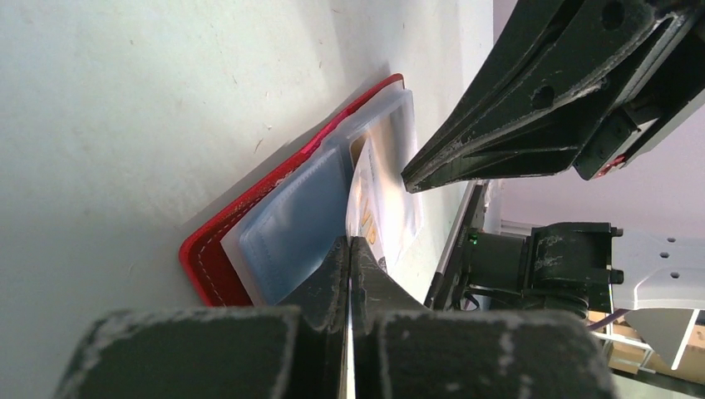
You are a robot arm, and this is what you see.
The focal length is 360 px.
1. Distance of point (80, 79) from the lens?
Approximately 7.4 cm.
2. Which is more close to camera, point (28, 263) or point (401, 150)?
That would be point (28, 263).
3. Roughly how far is point (618, 79) from point (28, 263) in the actual scene?
Best guess: 16.9 cm.
4. Say the depth of point (200, 169).
Maybe 10.2 cm.
5. Is point (618, 79) nearer to the point the photo was taken from than point (432, 122)?
Yes.
6. What's the depth of point (50, 60) in this frame?
That's 6.9 cm.
